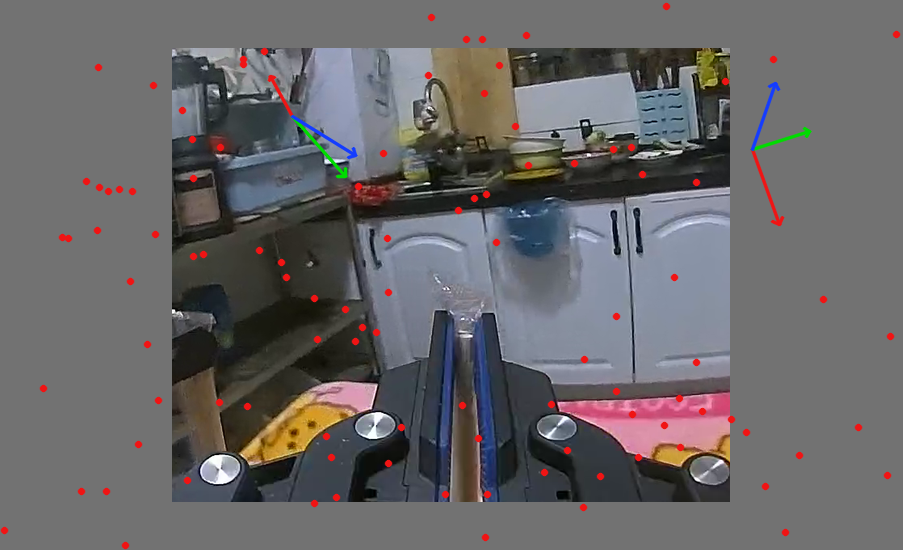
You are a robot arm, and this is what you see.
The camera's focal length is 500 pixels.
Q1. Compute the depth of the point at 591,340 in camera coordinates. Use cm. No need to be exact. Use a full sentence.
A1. Relative to the camera, the point at 591,340 sits at a depth of 145 centimetres.

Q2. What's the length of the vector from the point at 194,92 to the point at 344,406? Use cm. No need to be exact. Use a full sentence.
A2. A string stretched from the point at 194,92 to the point at 344,406 would measure 86 centimetres.

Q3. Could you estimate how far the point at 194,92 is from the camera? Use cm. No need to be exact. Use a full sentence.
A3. From the lens, the point at 194,92 is about 104 centimetres away.

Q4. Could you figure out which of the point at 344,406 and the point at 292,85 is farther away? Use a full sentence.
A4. When the point at 344,406 and the point at 292,85 are compared by camera distance, the farther is the point at 292,85.

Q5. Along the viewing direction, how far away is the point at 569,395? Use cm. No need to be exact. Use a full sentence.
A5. From where the picture was taken, the point at 569,395 is about 150 centimetres away.

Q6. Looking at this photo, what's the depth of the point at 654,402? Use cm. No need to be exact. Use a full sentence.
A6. Measured from the camera, the point at 654,402 is 58 centimetres away.

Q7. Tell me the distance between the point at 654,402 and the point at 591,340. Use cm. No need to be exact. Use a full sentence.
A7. As the crow flies, the point at 654,402 to the point at 591,340 is 89 centimetres.

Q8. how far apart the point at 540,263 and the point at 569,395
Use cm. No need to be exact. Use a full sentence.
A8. As the crow flies, the point at 540,263 to the point at 569,395 is 43 centimetres.

